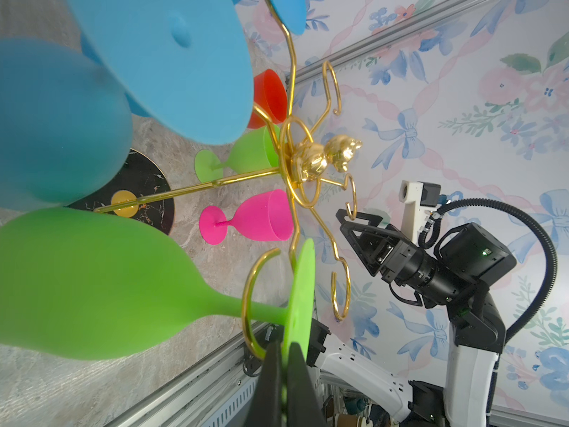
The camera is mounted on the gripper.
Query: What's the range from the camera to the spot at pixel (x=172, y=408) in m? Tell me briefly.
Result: Estimated at 0.369 meters.
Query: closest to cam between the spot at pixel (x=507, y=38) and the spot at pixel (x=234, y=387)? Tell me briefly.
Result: Closer: the spot at pixel (x=234, y=387)
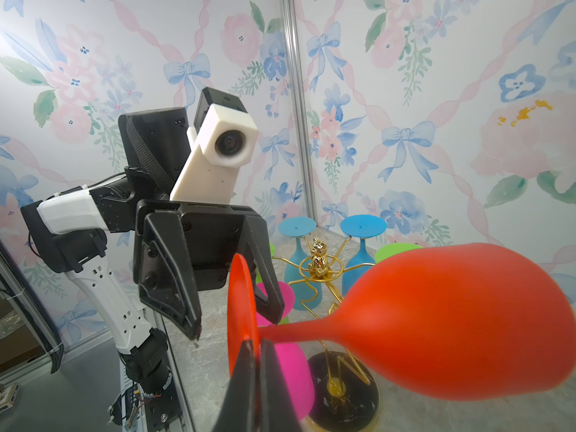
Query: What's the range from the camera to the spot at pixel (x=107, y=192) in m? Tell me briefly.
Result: Estimated at 0.255 meters.
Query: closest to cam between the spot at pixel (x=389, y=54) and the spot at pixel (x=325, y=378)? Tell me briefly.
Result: Closer: the spot at pixel (x=325, y=378)
